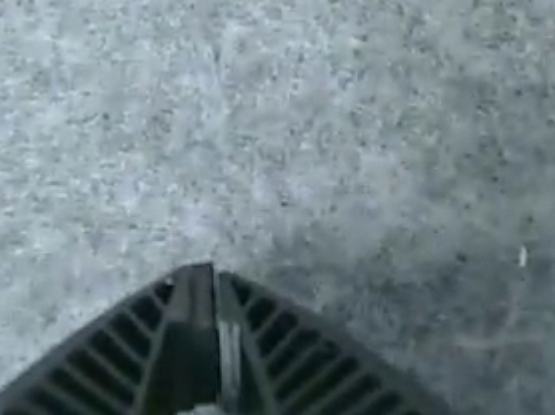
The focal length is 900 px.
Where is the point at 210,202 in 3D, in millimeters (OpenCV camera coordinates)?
(-13, -1, 173)

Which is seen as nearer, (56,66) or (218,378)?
(218,378)

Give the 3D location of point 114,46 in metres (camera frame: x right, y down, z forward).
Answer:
(-0.034, -0.033, 0.184)

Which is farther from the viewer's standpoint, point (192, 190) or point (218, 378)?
point (192, 190)

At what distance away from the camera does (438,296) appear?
0.167m

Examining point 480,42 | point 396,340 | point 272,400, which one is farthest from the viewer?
point 480,42

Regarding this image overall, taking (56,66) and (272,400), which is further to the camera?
(56,66)

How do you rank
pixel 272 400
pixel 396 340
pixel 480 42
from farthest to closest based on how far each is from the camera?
pixel 480 42, pixel 396 340, pixel 272 400

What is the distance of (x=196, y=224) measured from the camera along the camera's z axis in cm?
17.1

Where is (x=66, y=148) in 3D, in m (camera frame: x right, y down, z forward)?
(-0.041, -0.012, 0.176)

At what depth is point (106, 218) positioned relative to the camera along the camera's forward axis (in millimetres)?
172

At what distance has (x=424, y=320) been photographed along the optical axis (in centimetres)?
16.5

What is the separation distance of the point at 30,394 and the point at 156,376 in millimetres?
15

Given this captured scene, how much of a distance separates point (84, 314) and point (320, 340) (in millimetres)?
67

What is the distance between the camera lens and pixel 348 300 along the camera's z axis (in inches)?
6.55

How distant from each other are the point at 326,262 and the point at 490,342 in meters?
0.032

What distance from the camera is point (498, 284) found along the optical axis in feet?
0.549

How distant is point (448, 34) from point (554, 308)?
2.32 inches

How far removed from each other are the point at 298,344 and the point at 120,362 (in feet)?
0.072

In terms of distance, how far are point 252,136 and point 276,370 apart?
7.3 cm

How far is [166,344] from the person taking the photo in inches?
4.63

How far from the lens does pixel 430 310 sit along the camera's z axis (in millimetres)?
166

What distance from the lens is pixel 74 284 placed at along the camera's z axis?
0.550 feet
